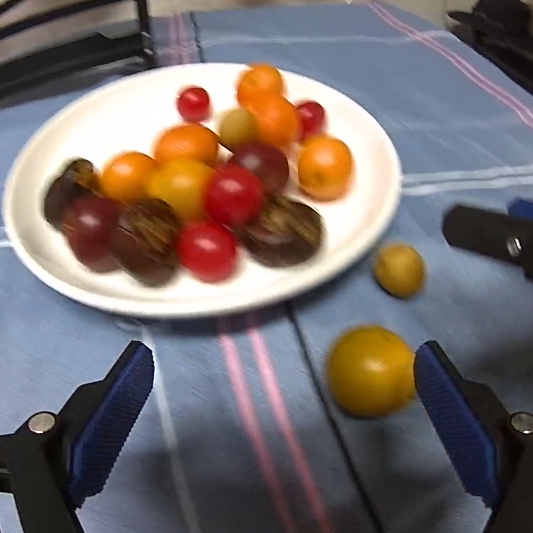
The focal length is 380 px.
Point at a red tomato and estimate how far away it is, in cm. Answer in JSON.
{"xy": [204, 246], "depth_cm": 17.3}
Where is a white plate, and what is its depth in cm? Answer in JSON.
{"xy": [127, 115], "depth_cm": 28.0}
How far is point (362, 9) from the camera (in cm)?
55.9
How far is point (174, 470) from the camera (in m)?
0.13
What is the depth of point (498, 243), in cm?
11.8
